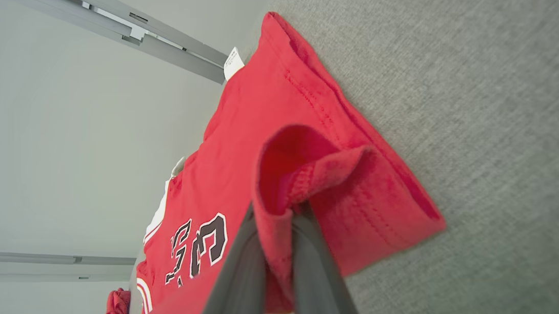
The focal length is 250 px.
Give me the direct distance from the surface at (500, 266) to the surface at (466, 118).
5.4 cm
Give me the direct distance from the surface at (445, 170) to the surface at (224, 36).
59.7 cm
Give me the direct distance from the surface at (526, 112) to the surface at (58, 160).
92.5 cm
How much distance separates the camera from the surface at (196, 242)?
25.5 cm
depth of the surface at (445, 170)
10.2 cm
How far away does the surface at (224, 36) sit from the point where this was shot?
58.8 cm
Estimate how far from the lens the surface at (500, 266) is.
8.3 cm
